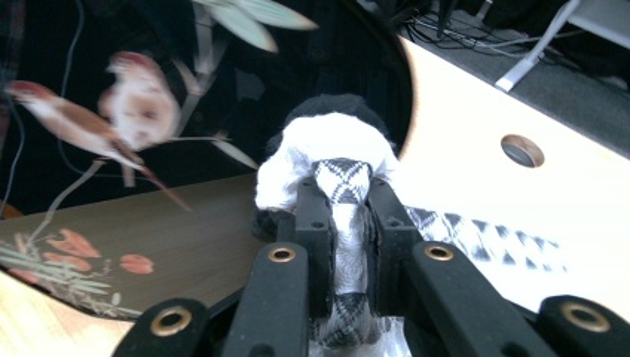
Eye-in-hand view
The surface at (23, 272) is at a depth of 17.1 cm.
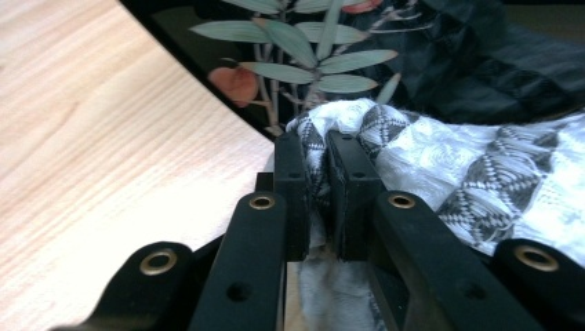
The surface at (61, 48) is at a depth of 17.7 cm.
